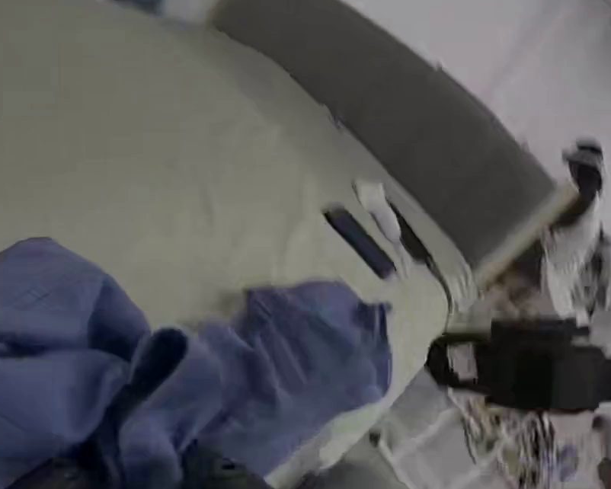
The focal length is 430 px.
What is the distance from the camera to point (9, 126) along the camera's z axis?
0.370 meters

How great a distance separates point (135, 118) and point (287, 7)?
0.837 m

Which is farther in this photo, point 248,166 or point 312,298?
point 248,166

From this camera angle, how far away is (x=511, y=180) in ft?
3.110

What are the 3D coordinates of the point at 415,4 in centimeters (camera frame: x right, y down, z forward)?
(73.7, -135.9, 230.9)

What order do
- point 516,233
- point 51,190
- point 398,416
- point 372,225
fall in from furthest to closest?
1. point 398,416
2. point 516,233
3. point 372,225
4. point 51,190

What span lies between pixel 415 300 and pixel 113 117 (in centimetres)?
55.9

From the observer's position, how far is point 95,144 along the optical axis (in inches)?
17.57

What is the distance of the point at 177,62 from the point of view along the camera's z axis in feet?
2.698

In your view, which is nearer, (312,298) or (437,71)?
(312,298)

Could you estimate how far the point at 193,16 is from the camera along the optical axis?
1.356 meters

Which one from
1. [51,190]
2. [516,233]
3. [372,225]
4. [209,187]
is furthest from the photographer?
[516,233]

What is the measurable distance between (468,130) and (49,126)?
889 mm

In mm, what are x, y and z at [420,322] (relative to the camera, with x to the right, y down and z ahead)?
(194, 124, 711)

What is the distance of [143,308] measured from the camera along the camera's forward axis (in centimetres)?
33.4

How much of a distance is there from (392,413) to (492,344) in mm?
1147

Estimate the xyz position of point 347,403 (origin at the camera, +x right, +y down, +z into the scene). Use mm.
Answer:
(42, 135, 364)

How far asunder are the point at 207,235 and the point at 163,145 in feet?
0.533

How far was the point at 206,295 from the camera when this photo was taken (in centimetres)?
39.8

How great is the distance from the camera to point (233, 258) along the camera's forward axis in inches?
18.39

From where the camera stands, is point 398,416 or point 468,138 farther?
point 398,416

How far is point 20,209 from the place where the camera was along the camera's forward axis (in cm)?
30.8

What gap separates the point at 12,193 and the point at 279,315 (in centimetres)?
26.2
